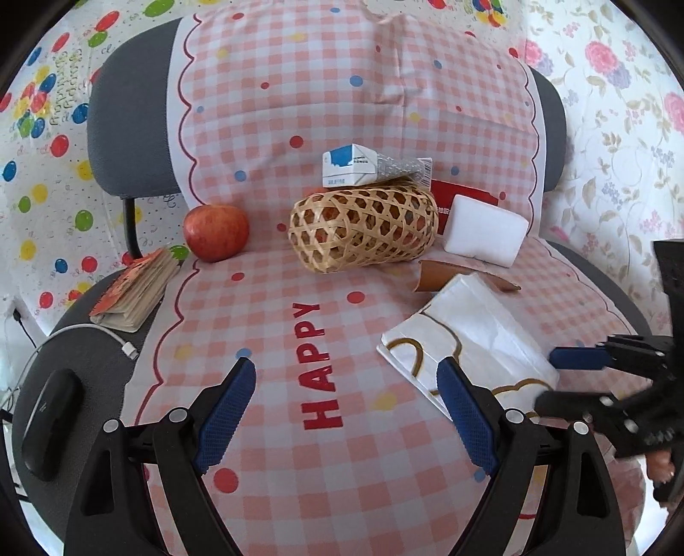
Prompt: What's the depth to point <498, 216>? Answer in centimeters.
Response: 26.3 centimeters.

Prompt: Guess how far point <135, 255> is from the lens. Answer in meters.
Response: 0.295 meters.

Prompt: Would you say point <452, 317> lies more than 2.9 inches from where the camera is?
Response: Yes.

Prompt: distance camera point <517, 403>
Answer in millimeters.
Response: 138 millimeters.

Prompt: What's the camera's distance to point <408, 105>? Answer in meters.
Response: 0.258 meters.

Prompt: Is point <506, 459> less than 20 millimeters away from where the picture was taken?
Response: No.

